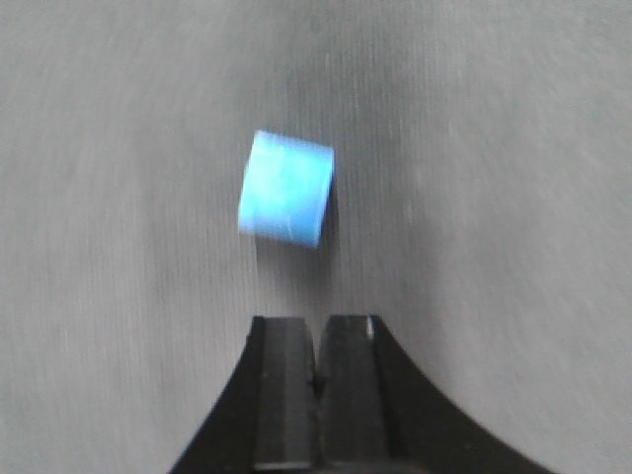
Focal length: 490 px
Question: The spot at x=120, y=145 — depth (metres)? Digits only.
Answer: 0.215

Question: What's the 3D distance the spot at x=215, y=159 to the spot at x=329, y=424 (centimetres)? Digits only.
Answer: 15.3

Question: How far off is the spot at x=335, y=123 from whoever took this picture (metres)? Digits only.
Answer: 0.211

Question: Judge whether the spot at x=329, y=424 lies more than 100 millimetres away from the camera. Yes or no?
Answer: No.

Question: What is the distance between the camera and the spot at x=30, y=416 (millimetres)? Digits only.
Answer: 219

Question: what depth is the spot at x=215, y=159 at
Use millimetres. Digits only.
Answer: 214

